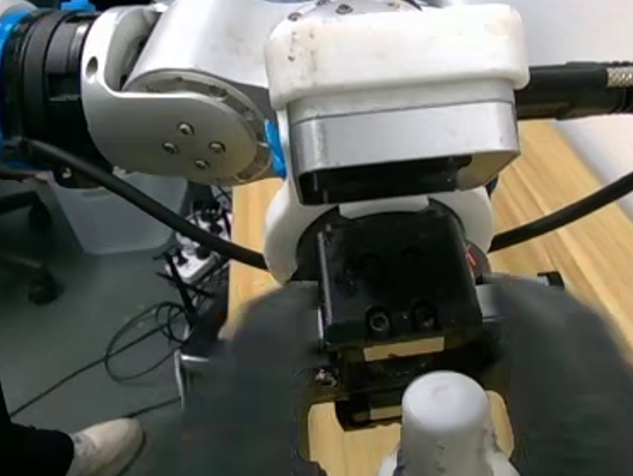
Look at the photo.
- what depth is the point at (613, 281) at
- 410 mm
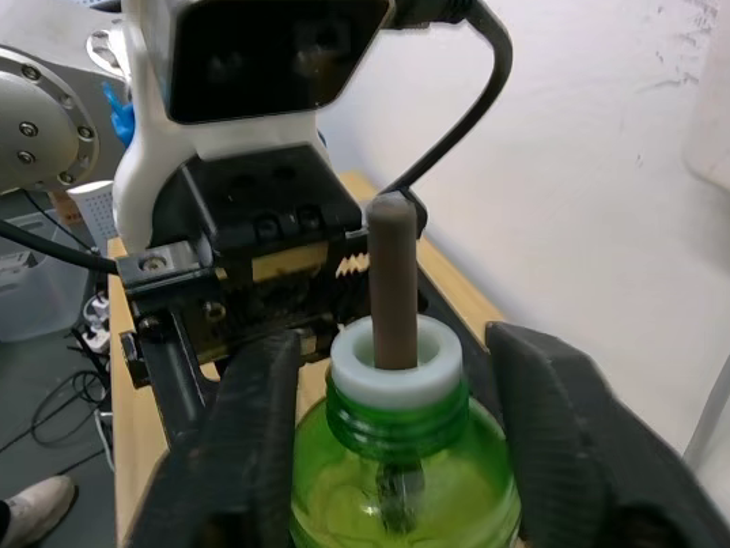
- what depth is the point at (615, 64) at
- 274 mm
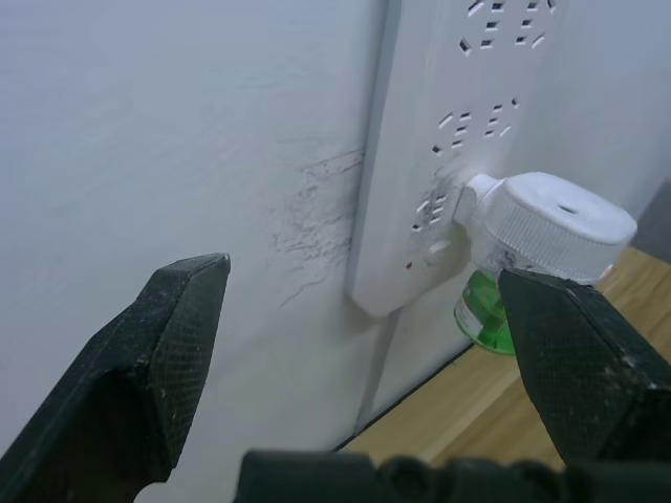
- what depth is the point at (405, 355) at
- 338 mm
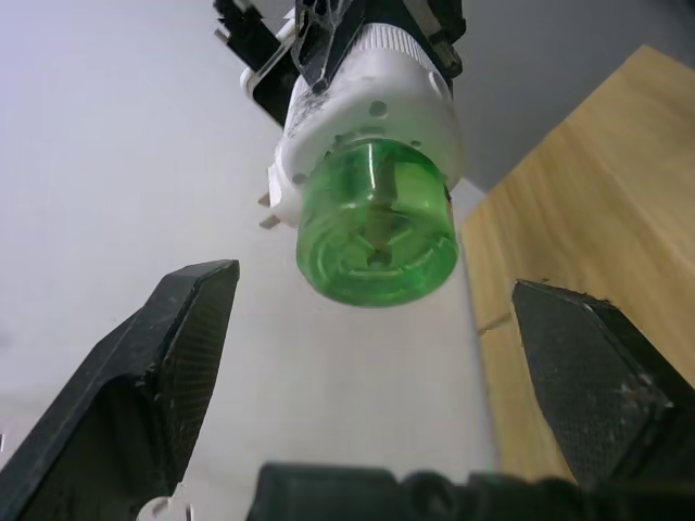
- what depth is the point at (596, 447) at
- 72 mm
